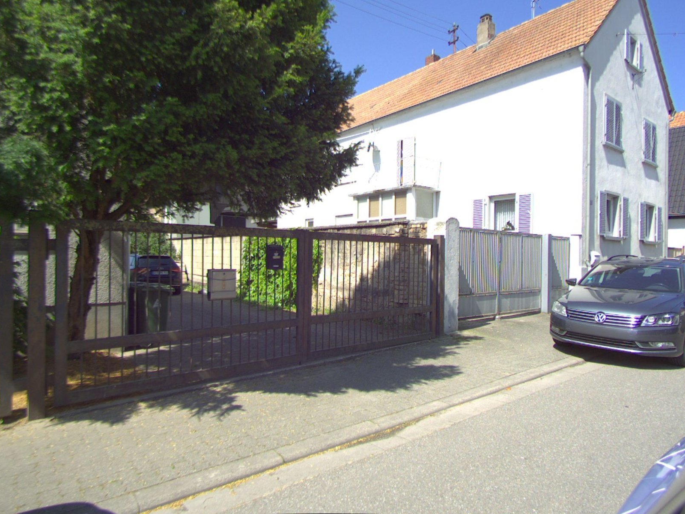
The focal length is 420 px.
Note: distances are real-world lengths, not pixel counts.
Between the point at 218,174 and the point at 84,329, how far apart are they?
10.6ft

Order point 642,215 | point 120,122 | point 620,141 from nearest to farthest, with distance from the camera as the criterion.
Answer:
1. point 120,122
2. point 620,141
3. point 642,215

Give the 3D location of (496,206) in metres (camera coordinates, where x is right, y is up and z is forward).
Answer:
(4.92, 1.54, 13.73)

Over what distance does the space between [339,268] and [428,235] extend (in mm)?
2735

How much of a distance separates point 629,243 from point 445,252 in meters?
9.20

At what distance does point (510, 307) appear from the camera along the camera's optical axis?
9649mm

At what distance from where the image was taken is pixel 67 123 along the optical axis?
3.20 m

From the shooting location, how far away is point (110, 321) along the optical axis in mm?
5924

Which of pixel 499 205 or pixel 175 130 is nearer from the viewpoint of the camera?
pixel 175 130

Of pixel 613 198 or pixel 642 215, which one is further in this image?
pixel 642 215

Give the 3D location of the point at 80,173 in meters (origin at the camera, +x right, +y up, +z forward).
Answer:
(-2.72, 0.83, 4.31)

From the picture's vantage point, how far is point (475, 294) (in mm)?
8755

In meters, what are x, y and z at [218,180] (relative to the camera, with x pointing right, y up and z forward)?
(-1.22, 0.73, 4.15)

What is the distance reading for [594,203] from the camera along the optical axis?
11.8 meters

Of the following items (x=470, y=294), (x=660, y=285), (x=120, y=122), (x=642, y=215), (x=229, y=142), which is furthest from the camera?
(x=642, y=215)

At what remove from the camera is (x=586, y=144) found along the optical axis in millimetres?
11410

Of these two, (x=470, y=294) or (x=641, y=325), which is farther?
(x=470, y=294)

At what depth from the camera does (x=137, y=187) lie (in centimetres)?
367

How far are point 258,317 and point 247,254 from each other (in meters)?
3.76

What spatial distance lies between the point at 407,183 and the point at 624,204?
645 cm

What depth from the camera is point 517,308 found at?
987 centimetres

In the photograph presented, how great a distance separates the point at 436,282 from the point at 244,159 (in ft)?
14.1

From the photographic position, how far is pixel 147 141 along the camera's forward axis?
3434 millimetres
